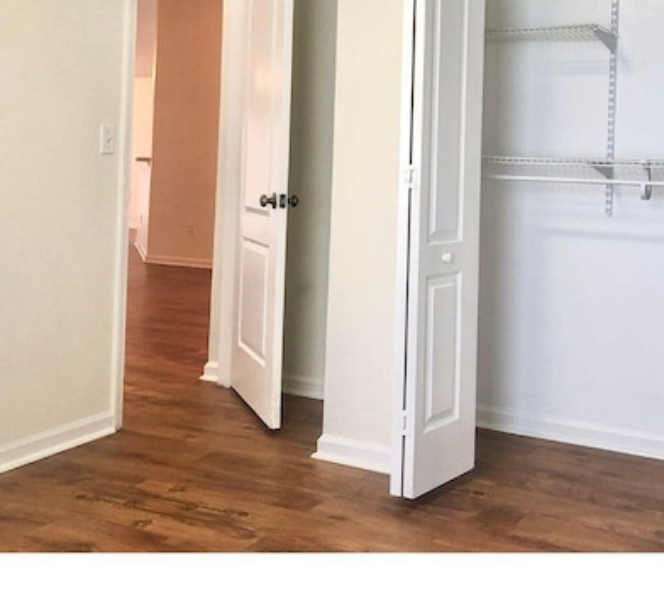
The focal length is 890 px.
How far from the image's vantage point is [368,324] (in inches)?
142

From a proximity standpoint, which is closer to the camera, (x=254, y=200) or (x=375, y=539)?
(x=375, y=539)

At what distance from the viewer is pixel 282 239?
397 centimetres

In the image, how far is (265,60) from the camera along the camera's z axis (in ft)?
13.5

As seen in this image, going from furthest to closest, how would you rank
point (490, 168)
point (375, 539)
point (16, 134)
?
point (490, 168)
point (16, 134)
point (375, 539)

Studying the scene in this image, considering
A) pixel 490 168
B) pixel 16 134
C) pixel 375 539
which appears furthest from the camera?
pixel 490 168

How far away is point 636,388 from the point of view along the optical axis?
381 centimetres

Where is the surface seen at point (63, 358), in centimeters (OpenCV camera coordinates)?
(-109, 22, 375)

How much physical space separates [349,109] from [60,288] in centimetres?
138

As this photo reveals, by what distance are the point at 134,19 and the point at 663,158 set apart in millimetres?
2377

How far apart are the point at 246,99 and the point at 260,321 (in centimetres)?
112

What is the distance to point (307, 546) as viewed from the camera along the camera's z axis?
2.80 meters

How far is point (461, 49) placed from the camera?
317 centimetres

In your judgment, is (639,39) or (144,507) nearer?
(144,507)

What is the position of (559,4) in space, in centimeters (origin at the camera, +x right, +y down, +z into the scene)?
(102, -133, 387)

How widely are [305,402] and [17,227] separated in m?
1.76

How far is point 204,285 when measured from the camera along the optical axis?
8.29 metres

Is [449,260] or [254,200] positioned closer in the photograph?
[449,260]

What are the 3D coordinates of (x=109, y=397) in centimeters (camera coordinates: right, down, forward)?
(-96, 41, 399)

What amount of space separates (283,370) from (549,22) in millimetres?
2232

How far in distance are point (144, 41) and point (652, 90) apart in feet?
25.5

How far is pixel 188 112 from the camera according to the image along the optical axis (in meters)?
9.17

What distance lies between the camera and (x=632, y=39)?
3.71 metres
